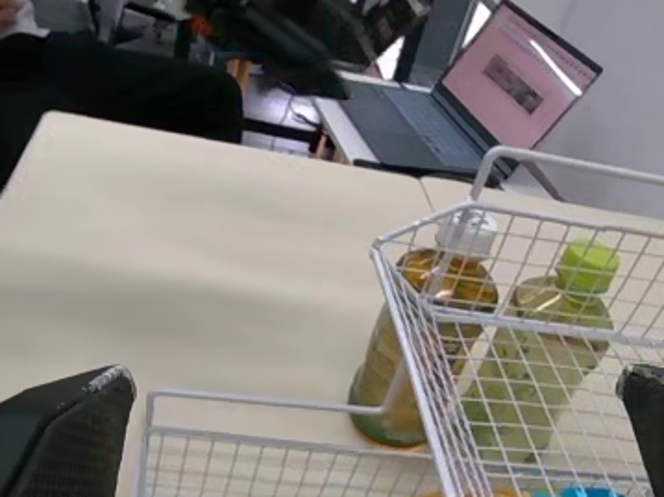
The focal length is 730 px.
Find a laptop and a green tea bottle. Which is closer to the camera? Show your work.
Laptop: at (515, 82), depth ≈ 117.1 cm
Green tea bottle: at (437, 270), depth ≈ 29.4 cm
Comparison: 29.4 < 117.1
Closer: green tea bottle
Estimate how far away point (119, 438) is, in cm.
9.7
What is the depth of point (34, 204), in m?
0.56
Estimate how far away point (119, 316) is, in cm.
47.8
